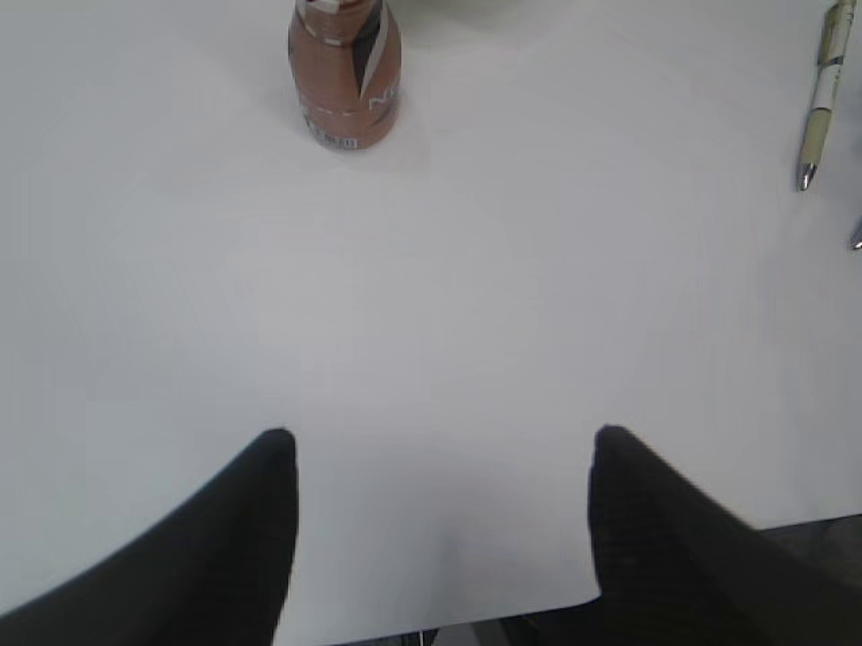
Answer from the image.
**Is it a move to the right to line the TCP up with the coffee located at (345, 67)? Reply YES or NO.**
NO

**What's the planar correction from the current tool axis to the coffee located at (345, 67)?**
Move the gripper 44 mm left and 63 mm up.

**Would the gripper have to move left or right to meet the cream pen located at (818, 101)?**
I'm going with right.

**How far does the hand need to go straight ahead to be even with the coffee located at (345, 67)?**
Around 228 mm forward.

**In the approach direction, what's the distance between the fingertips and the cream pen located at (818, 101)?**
348 mm or so.

